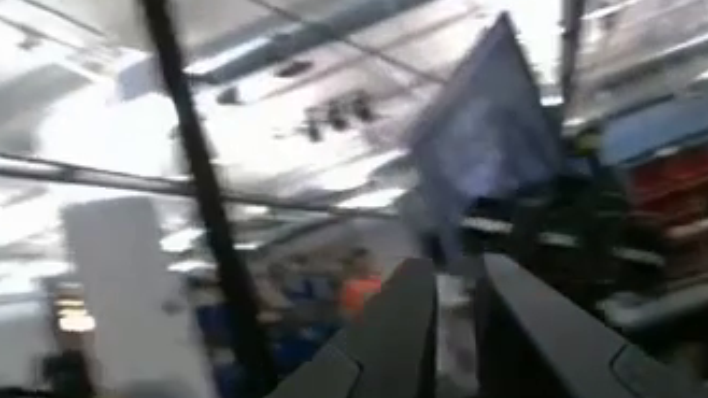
* **more remote of the spot at pixel (20, 196) and the spot at pixel (489, 231):** the spot at pixel (20, 196)
* **nearest to cam (the spot at pixel (239, 158)|the spot at pixel (347, 358)):** the spot at pixel (347, 358)
* **the spot at pixel (407, 13) z-depth:** 4.5 m
* **the spot at pixel (457, 41) depth value:** 5.0 m
* **the spot at pixel (20, 196) → the spot at pixel (457, 41) length:** 3.3 m
* **distance between the spot at pixel (347, 358) and the spot at pixel (371, 22):** 4.5 m
* **est. distance the spot at pixel (239, 158) to the spot at pixel (407, 13):** 1.6 m
* **viewer distance to the spot at pixel (371, 22):** 4.4 m
